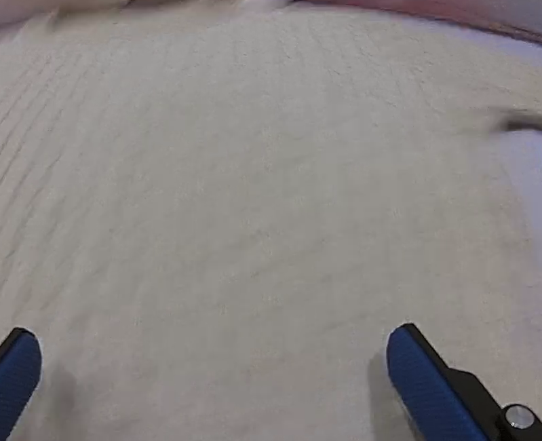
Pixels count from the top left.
How far does the camera sit from the spot at (394,382) (meters)? 0.123
i need the depth for the spot at (285,287)
Answer in meters. 0.164
camera to the spot at (433,94) distance pls
Answer in meters. 0.264
What is the true 3D distance from the spot at (528,228) to the sweater at (184,214) (meters)? 0.175
Camera distance of the sweater at (184,214) (meters)? 0.187
depth from camera for the spot at (397,404)
Answer in meters. 0.133
